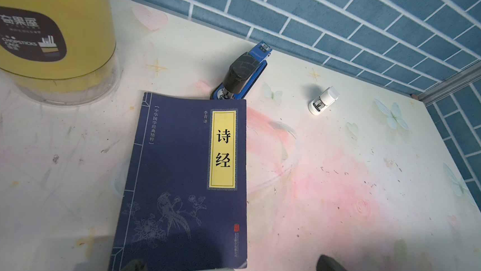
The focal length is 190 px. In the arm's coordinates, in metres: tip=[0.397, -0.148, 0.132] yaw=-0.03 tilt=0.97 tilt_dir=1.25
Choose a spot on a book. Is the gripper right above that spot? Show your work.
Book: at (182, 223)
Going straight down, the gripper lands at: (189, 255)
Error right in the image ≈ -0.011 m
Error up in the image ≈ 0.028 m
Image right, in the arm's axes = (cos(yaw), sin(yaw)) = (cos(-0.03), sin(-0.03)) = (1.000, -0.030)
Image up, in the arm's axes = (-sin(yaw), cos(yaw)) = (0.030, 1.000)
Move = error right × image right + error up × image up = -0.011 × (1.000, -0.030) + 0.028 × (0.030, 1.000) = (-0.010, 0.028) m
Target = tip + move = (0.397, -0.148) + (-0.010, 0.028) = (0.387, -0.120) m
Distance to move = √((-0.010)² + 0.028²) = 0.030 m
Lined up (within 0.02 m)? 0.030 ≥ 0.02, so no
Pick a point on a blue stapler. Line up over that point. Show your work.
Blue stapler: at (247, 67)
Going straight down, the gripper lands at: (189, 255)
Error right in the image ≈ 0.045 m
Error up in the image ≈ 0.206 m
Image right, in the arm's axes = (cos(yaw), sin(yaw)) = (cos(-0.03), sin(-0.03)) = (1.000, -0.030)
Image up, in the arm's axes = (-sin(yaw), cos(yaw)) = (0.030, 1.000)
Move = error right × image right + error up × image up = 0.045 × (1.000, -0.030) + 0.206 × (0.030, 1.000) = (0.051, 0.205) m
Target = tip + move = (0.397, -0.148) + (0.051, 0.205) = (0.448, 0.057) m
Distance to move = √(0.051² + 0.205²) = 0.211 m
Already lined up (within 0.02 m)? 0.211 ≥ 0.02, so no
